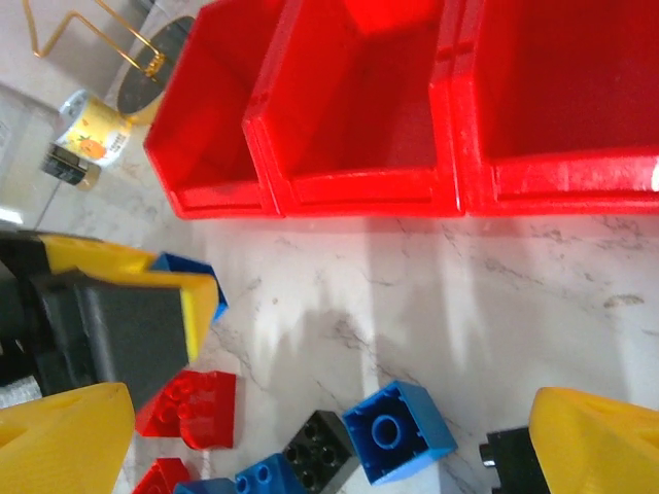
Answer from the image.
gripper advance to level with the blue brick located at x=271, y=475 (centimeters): 8
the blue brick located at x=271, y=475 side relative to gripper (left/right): left
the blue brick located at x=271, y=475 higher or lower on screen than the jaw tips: lower
